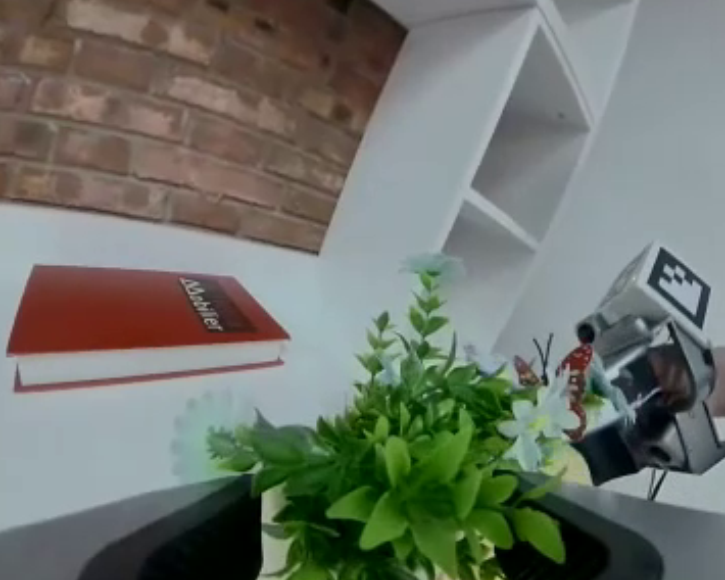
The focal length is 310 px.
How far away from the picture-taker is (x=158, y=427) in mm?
193

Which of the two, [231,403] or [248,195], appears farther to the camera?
[248,195]

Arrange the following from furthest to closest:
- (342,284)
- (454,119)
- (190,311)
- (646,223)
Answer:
(646,223)
(342,284)
(454,119)
(190,311)

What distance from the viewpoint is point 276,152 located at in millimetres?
502

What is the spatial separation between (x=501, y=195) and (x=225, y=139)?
1.650 feet

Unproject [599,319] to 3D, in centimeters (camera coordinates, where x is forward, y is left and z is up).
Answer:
(20.4, -18.7, -2.0)

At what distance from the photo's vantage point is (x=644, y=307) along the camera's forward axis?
15.7 cm

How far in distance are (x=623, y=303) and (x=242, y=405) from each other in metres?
0.315

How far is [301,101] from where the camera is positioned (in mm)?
485

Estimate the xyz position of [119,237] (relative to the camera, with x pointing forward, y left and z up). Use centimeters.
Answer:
(35.0, 31.7, 7.5)

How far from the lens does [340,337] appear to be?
0.462 m

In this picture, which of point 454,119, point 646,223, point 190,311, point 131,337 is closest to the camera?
point 131,337

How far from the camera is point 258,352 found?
0.305 m

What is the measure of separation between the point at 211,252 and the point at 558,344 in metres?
0.827

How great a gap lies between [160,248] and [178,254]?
0.087 feet

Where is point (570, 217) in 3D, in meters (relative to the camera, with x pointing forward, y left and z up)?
(0.746, -0.570, 0.214)

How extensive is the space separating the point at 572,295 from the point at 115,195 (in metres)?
0.989

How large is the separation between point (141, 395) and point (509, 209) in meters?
0.624

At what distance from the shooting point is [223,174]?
469 mm

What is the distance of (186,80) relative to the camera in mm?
378

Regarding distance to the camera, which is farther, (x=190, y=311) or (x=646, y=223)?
(x=646, y=223)

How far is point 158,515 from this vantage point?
48 millimetres

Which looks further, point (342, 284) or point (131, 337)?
point (342, 284)
